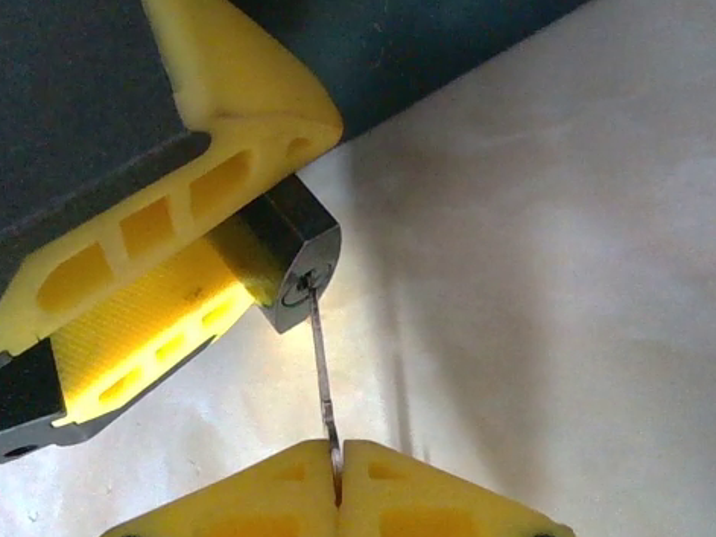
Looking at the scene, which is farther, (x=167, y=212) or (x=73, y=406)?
(x=73, y=406)

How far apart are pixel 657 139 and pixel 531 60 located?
0.030 m

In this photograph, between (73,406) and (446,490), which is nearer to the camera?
(446,490)

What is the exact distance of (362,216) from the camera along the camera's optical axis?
0.131 meters

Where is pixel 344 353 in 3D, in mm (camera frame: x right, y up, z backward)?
(-3, -17, -124)

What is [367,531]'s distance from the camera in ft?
0.219

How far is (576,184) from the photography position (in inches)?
3.97

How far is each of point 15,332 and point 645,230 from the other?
0.290ft

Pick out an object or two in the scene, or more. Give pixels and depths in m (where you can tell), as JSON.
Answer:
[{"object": "tiny dark padlock", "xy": [295, 254], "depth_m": 0.093}, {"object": "thin silvery key", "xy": [323, 370]}]

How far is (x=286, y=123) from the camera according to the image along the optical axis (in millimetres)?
84

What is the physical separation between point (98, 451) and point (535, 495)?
0.137 meters

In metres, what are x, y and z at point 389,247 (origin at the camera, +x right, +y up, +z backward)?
(0.006, 0.004, -0.124)

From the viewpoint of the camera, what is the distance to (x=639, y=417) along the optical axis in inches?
3.39

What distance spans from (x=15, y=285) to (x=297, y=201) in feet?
0.143

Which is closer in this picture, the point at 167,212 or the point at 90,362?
the point at 167,212

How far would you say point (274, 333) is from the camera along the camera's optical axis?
14.0cm

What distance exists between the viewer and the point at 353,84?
0.393 ft

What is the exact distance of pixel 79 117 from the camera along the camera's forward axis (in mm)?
68
